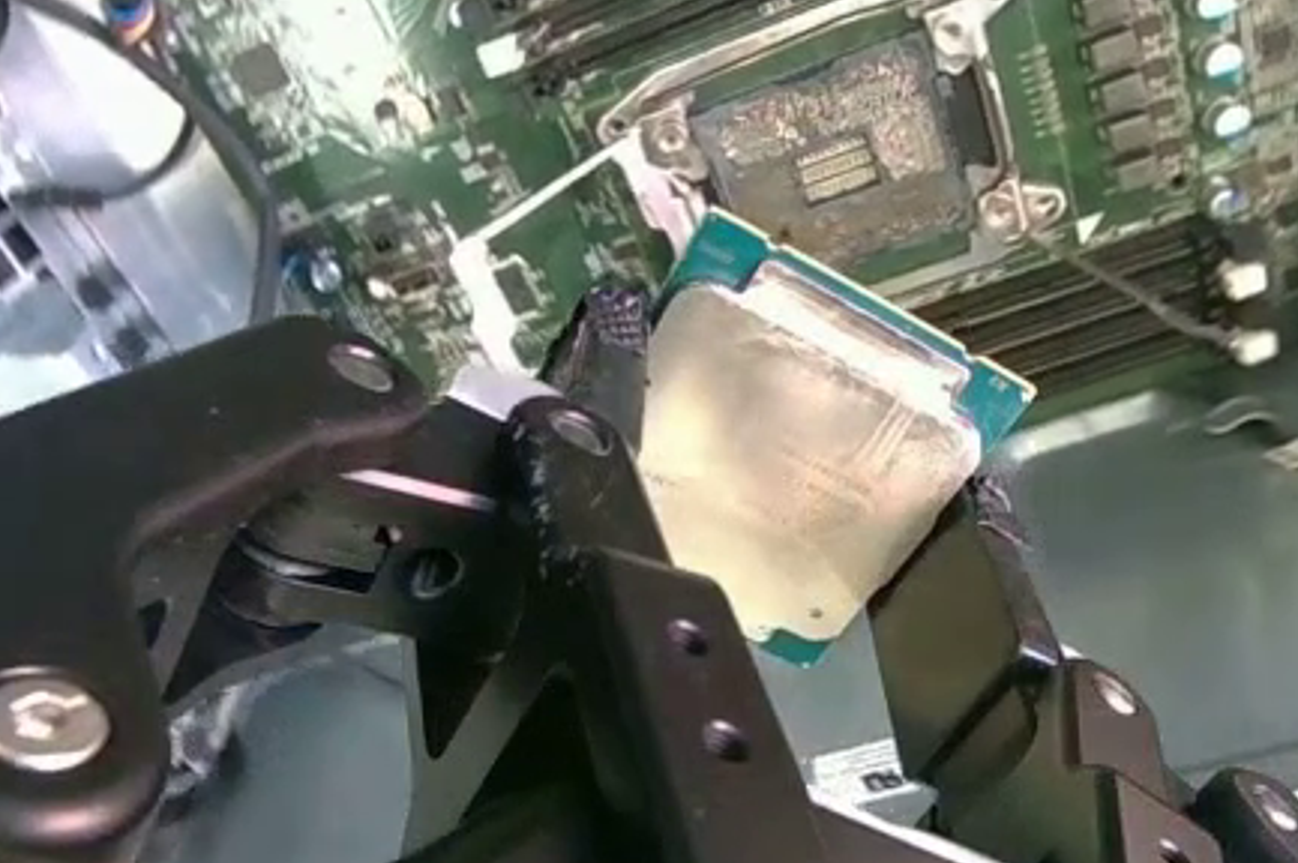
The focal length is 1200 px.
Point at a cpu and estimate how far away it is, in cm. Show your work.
Pixel: (801, 453)
Edge pixels: (648, 371), (925, 532)
Apparent size = √((925 − 648)² + (532 − 371)²) = 320 px
Physical size ≈ 4.0 cm
Depth = focal length × physical size ÷ apparent size = 1200 × 4.0 ÷ 320 = 15.0 cm
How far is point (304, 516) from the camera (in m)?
0.10
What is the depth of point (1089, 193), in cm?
29.7
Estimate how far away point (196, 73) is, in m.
0.28
